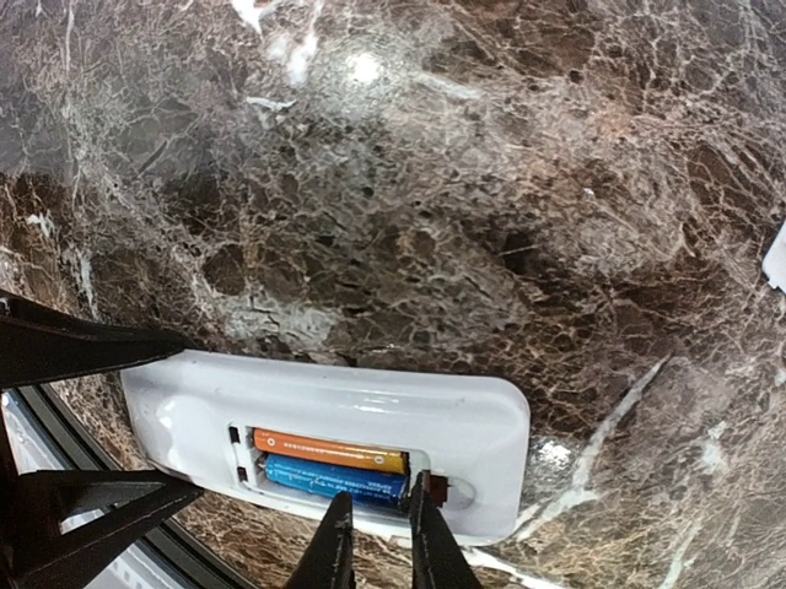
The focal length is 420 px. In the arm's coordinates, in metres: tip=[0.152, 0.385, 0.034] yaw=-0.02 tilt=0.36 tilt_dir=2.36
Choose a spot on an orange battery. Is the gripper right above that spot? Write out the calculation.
Orange battery: pixel (321, 450)
Where the gripper would land: (406, 456)
Error right in the image ≈ -0.017 m
Error up in the image ≈ 0.011 m
Image right, in the arm's axes = (cos(yaw), sin(yaw)) = (cos(-0.02), sin(-0.02)) = (1.000, -0.020)
Image up, in the arm's axes = (-sin(yaw), cos(yaw)) = (0.020, 1.000)
Move = error right * image right + error up * image up = -0.017 * (1.000, -0.020) + 0.011 * (0.020, 1.000) = (-0.017, 0.011) m
New position = tip + move = (0.152, 0.385) + (-0.017, 0.011) = (0.135, 0.396) m
Length of the move = sqrt((-0.017)^2 + 0.011^2) = 0.02025 m
Lined up (within 0.02 m)? 0.02025 >= 0.02, so no
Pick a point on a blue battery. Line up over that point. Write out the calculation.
Blue battery: pixel (326, 477)
Where the gripper would land: (406, 456)
Error right in the image ≈ -0.017 m
Error up in the image ≈ 0.002 m
Image right, in the arm's axes = (cos(yaw), sin(yaw)) = (cos(-0.02), sin(-0.02)) = (1.000, -0.020)
Image up, in the arm's axes = (-sin(yaw), cos(yaw)) = (0.020, 1.000)
Move = error right * image right + error up * image up = -0.017 * (1.000, -0.020) + 0.002 * (0.020, 1.000) = (-0.017, 0.002) m
New position = tip + move = (0.152, 0.385) + (-0.017, 0.002) = (0.135, 0.387) m
Length of the move = sqrt((-0.017)^2 + 0.002^2) = 0.017 m
Lined up before the move (within 0.02 m)? 0.017 < 0.02, so yes
